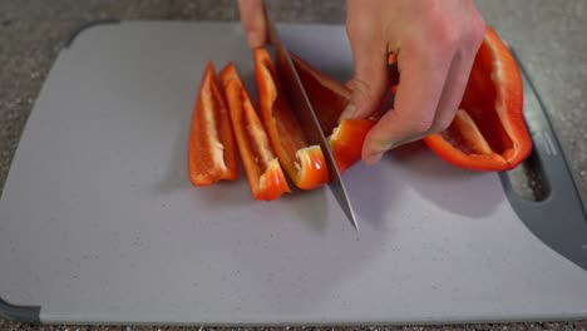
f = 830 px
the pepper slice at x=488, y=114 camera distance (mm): 589
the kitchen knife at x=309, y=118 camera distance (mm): 573
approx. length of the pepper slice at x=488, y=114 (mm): 91
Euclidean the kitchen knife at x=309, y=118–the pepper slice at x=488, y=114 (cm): 12.9
